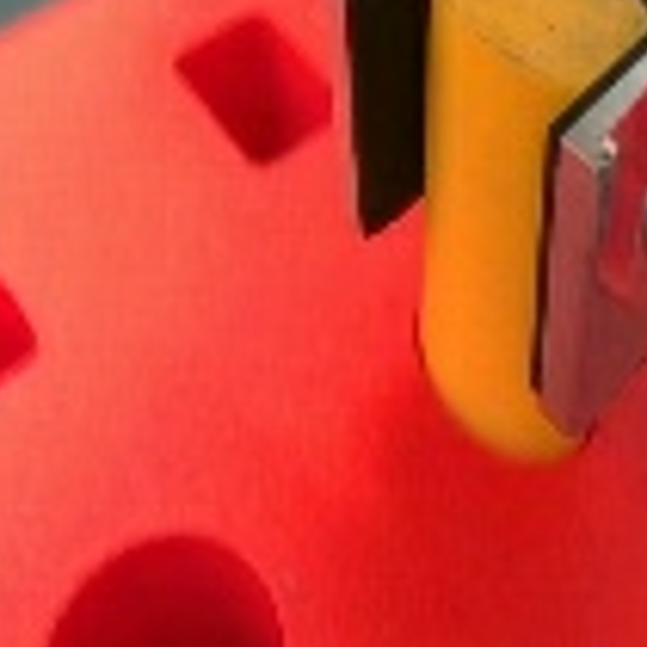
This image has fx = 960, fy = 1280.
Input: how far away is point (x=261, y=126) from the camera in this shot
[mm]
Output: 237 mm
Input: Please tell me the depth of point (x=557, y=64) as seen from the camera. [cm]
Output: 12.1 cm
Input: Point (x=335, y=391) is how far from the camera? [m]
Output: 0.166 m
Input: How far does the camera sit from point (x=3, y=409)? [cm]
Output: 17.0 cm
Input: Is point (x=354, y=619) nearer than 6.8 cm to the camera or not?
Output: no
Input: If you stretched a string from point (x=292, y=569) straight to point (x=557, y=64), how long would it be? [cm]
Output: 6.9 cm
